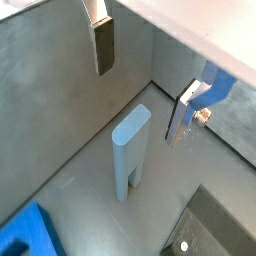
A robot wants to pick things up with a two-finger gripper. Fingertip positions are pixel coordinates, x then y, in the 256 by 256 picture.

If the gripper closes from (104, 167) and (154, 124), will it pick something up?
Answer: Yes

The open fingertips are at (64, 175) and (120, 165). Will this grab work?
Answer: No

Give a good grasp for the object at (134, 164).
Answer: [[105, 129], [156, 158]]

